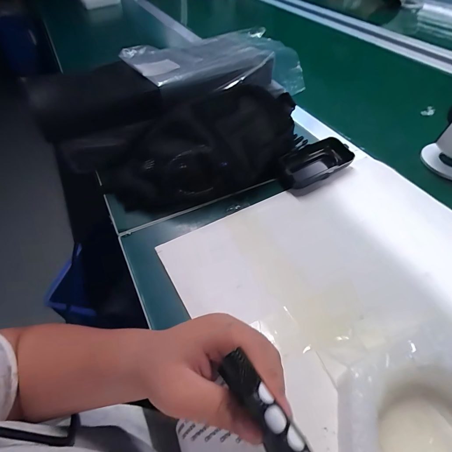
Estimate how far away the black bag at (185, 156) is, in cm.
40.0
